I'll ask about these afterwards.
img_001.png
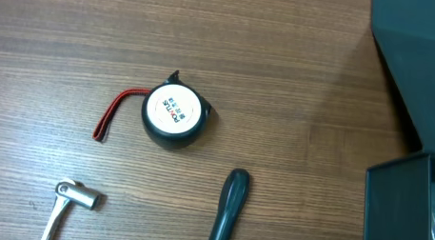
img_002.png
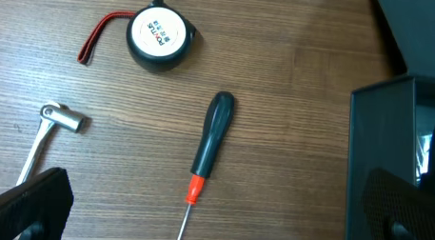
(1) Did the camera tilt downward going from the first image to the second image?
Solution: yes
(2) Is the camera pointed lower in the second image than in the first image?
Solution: yes
